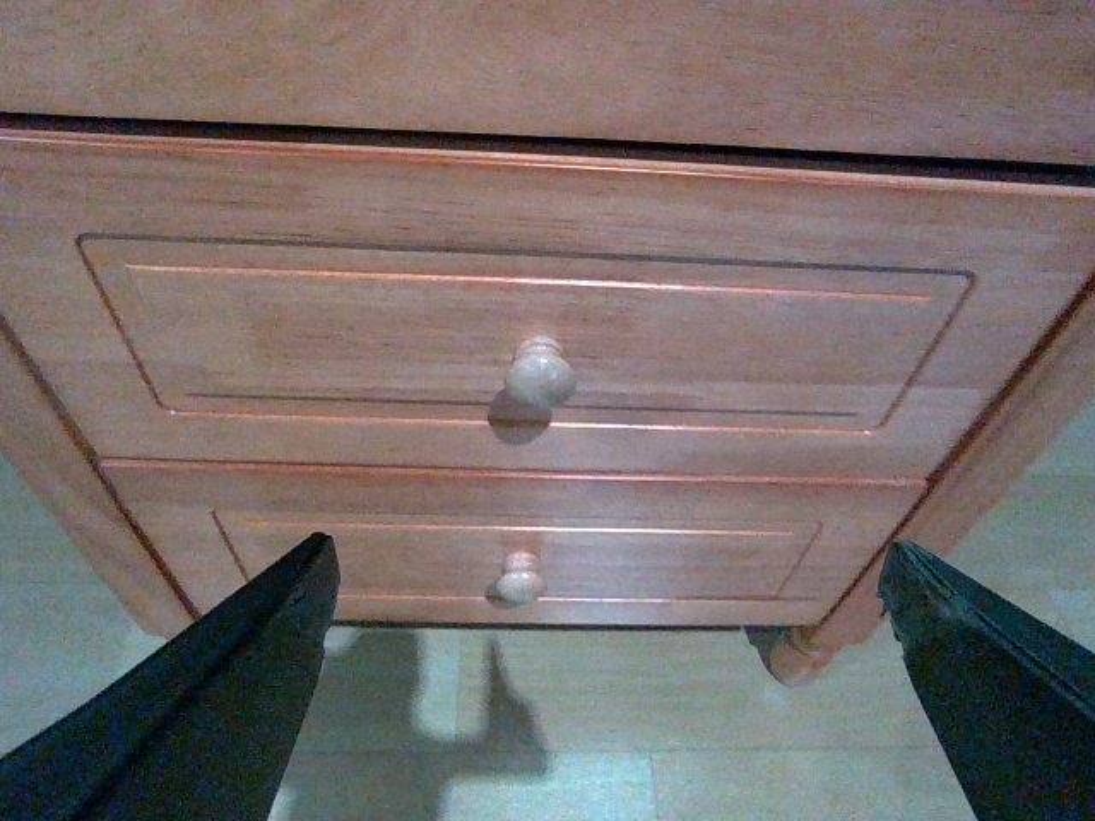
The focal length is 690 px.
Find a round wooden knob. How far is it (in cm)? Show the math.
Location: (541, 380)
Edges: (514, 361), (576, 386)
Apparent size = sqrt((576 - 514)^2 + (386 - 361)^2) = 67 px
Real size ≈ 2.4 cm
Depth = focal length * real size / apparent size = 690 * 2.4 / 67 = 24.7 cm
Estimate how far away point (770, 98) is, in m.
0.183
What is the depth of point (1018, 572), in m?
0.589
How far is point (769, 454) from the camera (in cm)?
29.6
